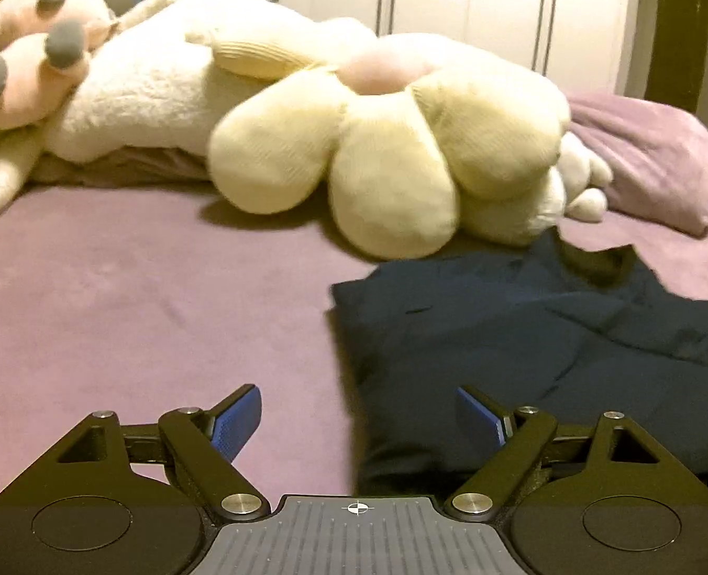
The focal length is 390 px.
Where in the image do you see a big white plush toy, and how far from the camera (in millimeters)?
(146,91), 499 millimeters

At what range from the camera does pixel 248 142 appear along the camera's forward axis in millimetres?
427

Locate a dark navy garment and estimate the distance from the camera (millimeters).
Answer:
(591, 368), 253 millimeters

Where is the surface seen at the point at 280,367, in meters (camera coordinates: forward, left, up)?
(0.297, 0.057, -0.062)

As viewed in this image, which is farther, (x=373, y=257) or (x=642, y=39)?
(x=642, y=39)

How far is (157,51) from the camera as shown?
20.14 inches

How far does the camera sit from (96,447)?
3.02 inches

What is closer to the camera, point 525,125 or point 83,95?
point 525,125

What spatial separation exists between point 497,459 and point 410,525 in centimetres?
2.9

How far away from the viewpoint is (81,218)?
1.645 ft

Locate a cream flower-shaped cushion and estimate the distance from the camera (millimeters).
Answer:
(392,143), 407 millimeters

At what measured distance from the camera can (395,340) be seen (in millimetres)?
275

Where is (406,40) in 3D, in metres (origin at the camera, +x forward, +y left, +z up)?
(0.458, -0.071, 0.339)

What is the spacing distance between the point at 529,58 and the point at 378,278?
1.810 meters

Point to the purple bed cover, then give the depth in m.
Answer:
(120, 316), 0.329 m

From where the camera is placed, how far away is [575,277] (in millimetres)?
364

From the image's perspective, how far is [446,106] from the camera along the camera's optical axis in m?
0.397

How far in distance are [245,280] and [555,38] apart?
192.1 cm

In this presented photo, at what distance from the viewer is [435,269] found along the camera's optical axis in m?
0.363

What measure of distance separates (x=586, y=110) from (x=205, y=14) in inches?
29.88
